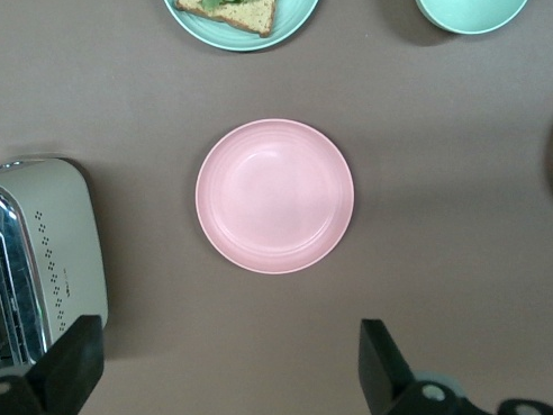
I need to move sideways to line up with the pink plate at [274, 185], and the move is 2.9 cm right.
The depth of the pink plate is 56.3 cm.
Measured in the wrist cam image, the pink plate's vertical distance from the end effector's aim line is 1.8 cm up.
